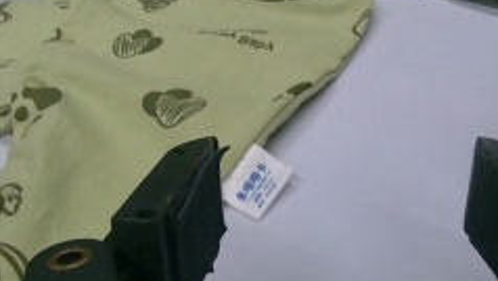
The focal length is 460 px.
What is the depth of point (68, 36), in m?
0.276
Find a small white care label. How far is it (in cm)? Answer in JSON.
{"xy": [258, 181], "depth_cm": 17.9}
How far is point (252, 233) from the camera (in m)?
0.167
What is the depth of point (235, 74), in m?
0.233
